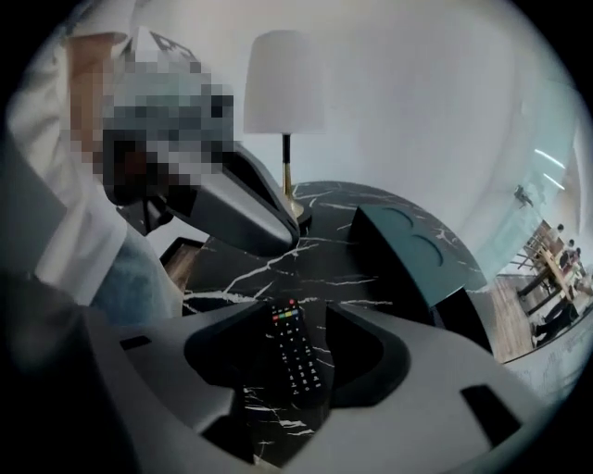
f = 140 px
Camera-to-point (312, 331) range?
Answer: 17.7 cm
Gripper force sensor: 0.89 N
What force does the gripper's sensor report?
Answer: The gripper's force sensor reports 0.89 N.
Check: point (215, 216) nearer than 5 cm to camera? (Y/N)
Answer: N
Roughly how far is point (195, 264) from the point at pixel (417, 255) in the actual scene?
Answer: 42.3 cm
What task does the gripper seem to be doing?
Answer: It seems to be reaching for, or setting down, a remote control on the table.
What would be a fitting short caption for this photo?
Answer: Gripper over a marble-patterned table
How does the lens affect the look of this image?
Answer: A wide fisheye lens bends the scene and leaves the corners dark.
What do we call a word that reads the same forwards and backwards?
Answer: A palindrome
